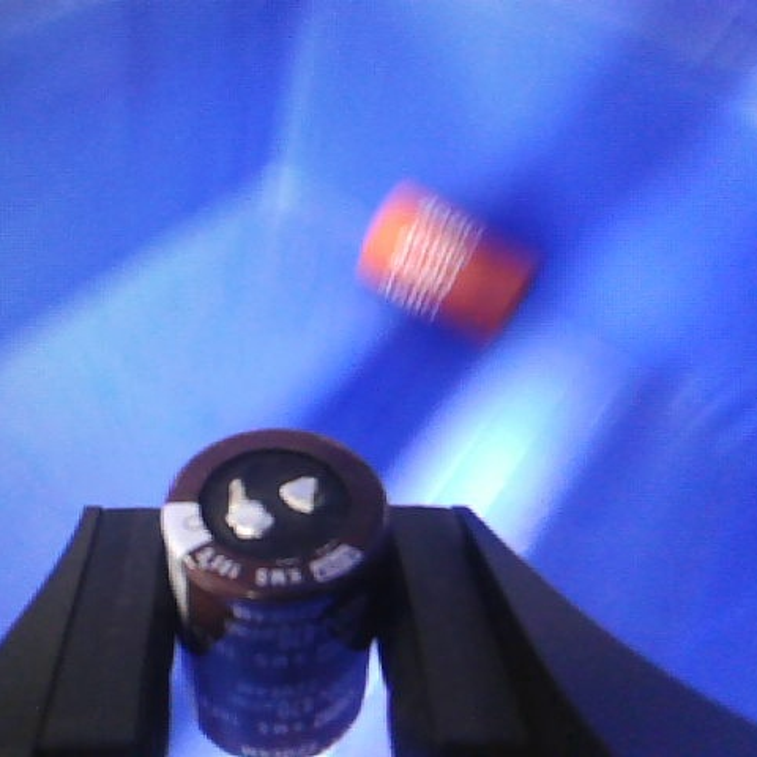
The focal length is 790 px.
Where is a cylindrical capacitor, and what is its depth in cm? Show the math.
Position in the image: (273, 516)
Endpoints: (175, 593), (371, 593)
Apparent size = 371 - 175 = 196 px
Actual size ≈ 2.4 cm
Depth = focal length × actual size / apparent size = 790 × 2.4 / 196 = 9.7 cm
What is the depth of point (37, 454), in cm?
30.8
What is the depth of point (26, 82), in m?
0.286
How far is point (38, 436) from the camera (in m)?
0.311
